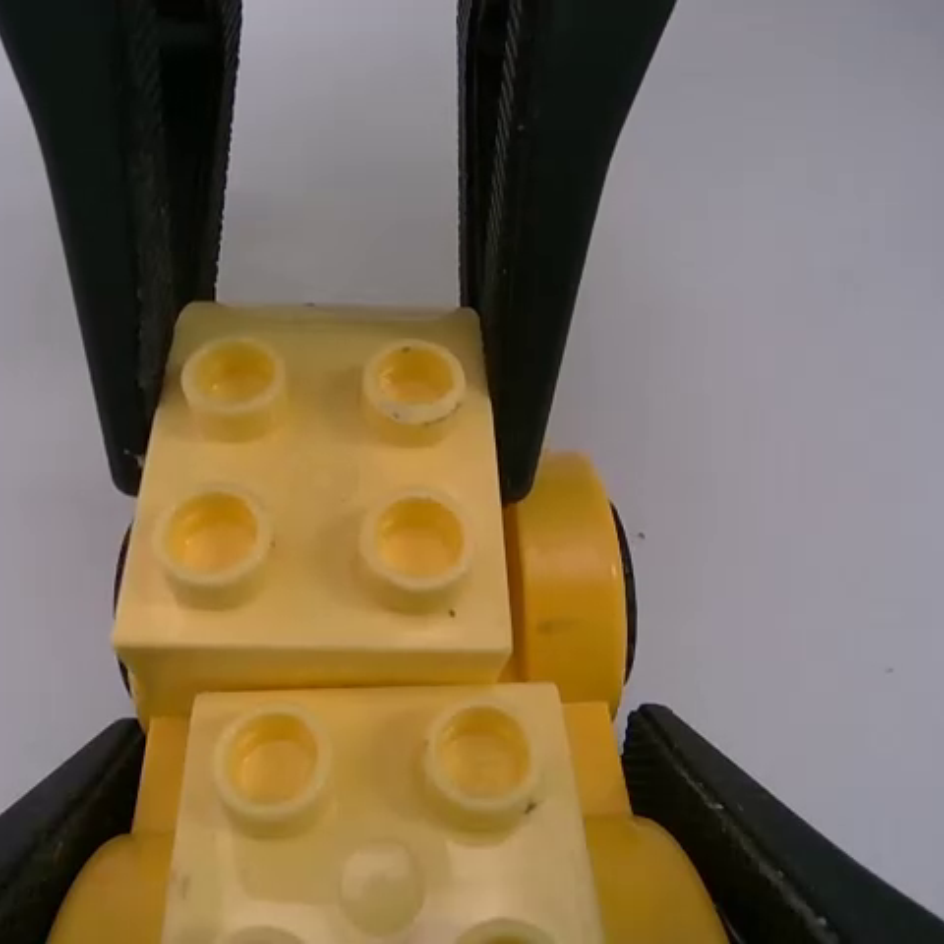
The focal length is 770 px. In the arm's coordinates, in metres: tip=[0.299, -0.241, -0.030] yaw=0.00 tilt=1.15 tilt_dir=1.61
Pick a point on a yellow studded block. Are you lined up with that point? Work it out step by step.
Yellow studded block: at (378, 826)
Going straight down, the gripper lands at: (386, 758)
Error right in the image ≈ 0.002 m
Error up in the image ≈ -0.017 m
Image right, in the arm's axes = (cos(yaw), sin(yaw)) = (cos(0.00), sin(0.00)) = (1.000, 0.000)
Image up, in the arm's axes = (-sin(yaw), cos(yaw)) = (0.000, 1.000)
Move = error right · image right + error up · image up = 0.002 · (1.000, 0.000) + (-0.017) · (0.000, 1.000) = (0.002, -0.017) m
New position = tip + move = (0.299, -0.241) + (0.002, -0.017) = (0.301, -0.258) m
Length of the move = √(0.002² + (-0.017)²) = 0.017 m
Lined up (within 0.02 m)? 0.017 < 0.02, so yes
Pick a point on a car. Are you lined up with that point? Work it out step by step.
Car: at (567, 589)
Going straight down, the gripper lands at: (386, 758)
Error right in the image ≈ 0.021 m
Error up in the image ≈ 0.009 m
Image right, in the arm's axes = (cos(yaw), sin(yaw)) = (cos(0.00), sin(0.00)) = (1.000, 0.000)
Image up, in the arm's axes = (-sin(yaw), cos(yaw)) = (0.000, 1.000)
Move = error right · image right + error up · image up = 0.021 · (1.000, 0.000) + 0.009 · (0.000, 1.000) = (0.021, 0.009) m
New position = tip + move = (0.299, -0.241) + (0.021, 0.009) = (0.320, -0.232) m
Length of the move = √(0.021² + 0.009²) = 0.023 m
Lined up (within 0.02 m)? 0.023 ≥ 0.02, so no
